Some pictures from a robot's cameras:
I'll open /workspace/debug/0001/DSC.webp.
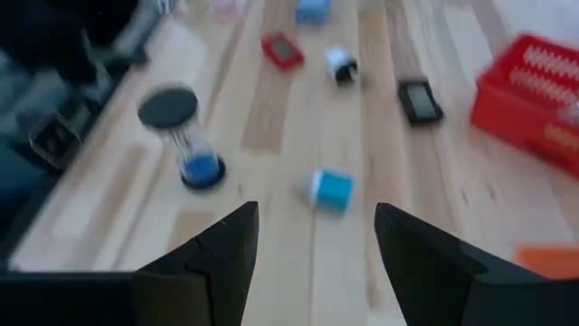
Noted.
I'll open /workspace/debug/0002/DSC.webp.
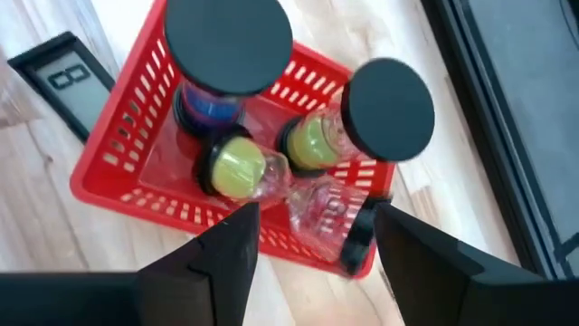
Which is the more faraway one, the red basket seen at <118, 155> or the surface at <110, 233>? It would be the surface at <110, 233>.
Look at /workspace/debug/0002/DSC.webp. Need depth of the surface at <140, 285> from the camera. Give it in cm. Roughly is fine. It's 4 centimeters away.
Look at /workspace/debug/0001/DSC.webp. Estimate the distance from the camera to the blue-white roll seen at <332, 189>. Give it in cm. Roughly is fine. About 26 centimeters.
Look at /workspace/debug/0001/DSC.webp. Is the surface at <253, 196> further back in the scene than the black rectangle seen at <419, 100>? no
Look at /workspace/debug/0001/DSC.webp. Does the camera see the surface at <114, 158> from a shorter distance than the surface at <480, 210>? no
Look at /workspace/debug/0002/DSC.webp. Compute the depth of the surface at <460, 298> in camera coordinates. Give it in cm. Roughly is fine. 6 centimeters or so.
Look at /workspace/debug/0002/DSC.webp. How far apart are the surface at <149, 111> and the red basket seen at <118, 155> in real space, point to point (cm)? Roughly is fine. roughly 3 centimeters
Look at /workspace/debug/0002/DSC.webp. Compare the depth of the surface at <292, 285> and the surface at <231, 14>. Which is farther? Farther: the surface at <292, 285>
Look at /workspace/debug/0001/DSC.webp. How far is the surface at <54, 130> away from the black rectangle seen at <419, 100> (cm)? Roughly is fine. Just about 40 centimeters.
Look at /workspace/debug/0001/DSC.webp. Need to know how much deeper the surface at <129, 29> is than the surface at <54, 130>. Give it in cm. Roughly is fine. Around 18 centimeters, I think.
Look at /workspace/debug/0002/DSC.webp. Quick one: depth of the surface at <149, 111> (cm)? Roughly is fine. The surface at <149, 111> sits about 17 centimeters away.
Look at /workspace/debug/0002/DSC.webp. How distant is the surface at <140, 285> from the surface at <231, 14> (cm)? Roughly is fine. Roughly 10 centimeters.
